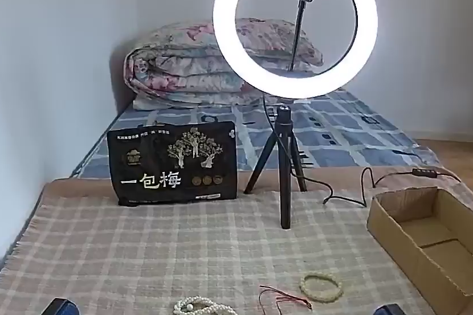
Prompt: If a printed copy of the photo were rotated by 180 degrees twice, where would the cardboard box located at (x=443, y=244) be, left or right?
1. left
2. right
Response: 2

Prompt: Which way should the camera pan to push the cardboard box located at (x=443, y=244) out of the frame as quickly as possible: right or left?
1. left
2. right
Response: 1

